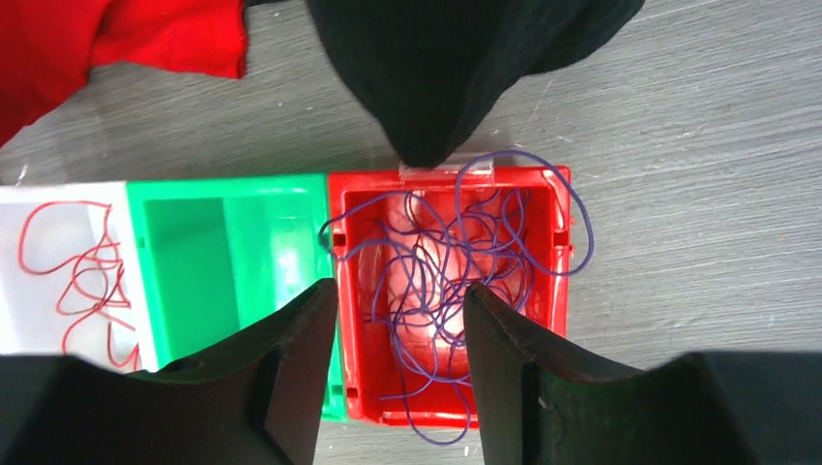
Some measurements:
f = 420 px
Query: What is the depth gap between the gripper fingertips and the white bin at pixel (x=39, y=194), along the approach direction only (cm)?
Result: Along where the gripper points, the separation between its tips and the white bin at pixel (x=39, y=194) is 10 centimeters.
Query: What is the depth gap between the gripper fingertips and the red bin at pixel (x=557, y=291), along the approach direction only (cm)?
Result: Along where the gripper points, the separation between its tips and the red bin at pixel (x=557, y=291) is 3 centimeters.
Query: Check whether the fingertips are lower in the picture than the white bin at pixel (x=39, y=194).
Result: Yes.
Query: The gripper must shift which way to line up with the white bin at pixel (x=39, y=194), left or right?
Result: The white bin at pixel (x=39, y=194) is positioned to the gripper's left.
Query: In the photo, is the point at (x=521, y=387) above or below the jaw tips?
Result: In the photo, the point at (x=521, y=387) is below the jaw tips.
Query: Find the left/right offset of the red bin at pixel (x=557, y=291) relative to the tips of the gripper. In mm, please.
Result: Centering the tool tip on the red bin at pixel (x=557, y=291) calls for a sideways translation of 79 millimeters to the right.
